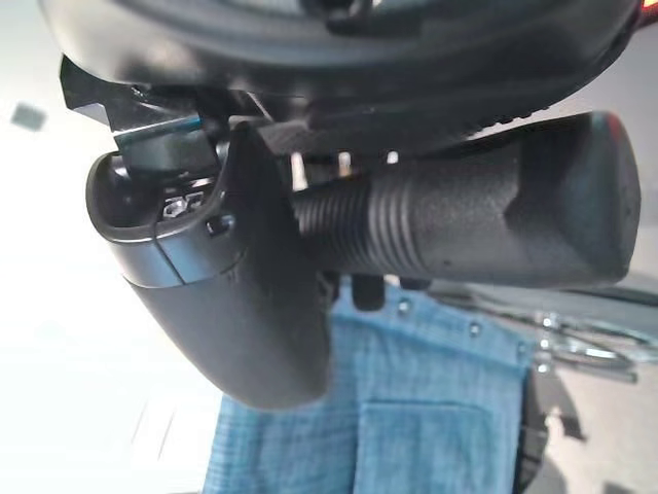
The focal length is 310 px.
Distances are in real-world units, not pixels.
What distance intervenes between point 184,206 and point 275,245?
18 mm

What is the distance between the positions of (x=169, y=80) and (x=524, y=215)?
0.196 ft

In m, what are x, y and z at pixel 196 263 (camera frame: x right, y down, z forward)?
(-0.023, 0.001, 0.054)

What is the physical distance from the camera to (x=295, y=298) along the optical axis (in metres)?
0.069

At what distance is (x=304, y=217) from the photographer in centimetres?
7.3

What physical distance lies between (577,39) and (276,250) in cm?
5.6

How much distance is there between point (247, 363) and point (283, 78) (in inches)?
2.23

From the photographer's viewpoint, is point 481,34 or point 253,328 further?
point 253,328

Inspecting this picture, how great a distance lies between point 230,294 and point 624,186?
6.8cm

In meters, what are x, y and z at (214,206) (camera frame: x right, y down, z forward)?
(-0.019, -0.008, 0.051)

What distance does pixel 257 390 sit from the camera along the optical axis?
0.245 ft

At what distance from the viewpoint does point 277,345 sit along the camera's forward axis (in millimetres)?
68

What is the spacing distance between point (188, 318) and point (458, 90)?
0.206 feet

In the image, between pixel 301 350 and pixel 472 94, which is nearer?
pixel 472 94

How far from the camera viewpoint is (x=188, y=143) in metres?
0.053

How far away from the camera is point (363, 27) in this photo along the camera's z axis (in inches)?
1.55

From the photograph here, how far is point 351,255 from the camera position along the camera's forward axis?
68 millimetres

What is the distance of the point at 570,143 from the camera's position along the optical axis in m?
0.047

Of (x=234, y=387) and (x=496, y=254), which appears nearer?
(x=496, y=254)

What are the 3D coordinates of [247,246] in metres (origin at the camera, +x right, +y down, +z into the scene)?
(-0.014, -0.002, 0.056)

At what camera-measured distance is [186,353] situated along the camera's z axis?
2.70 inches
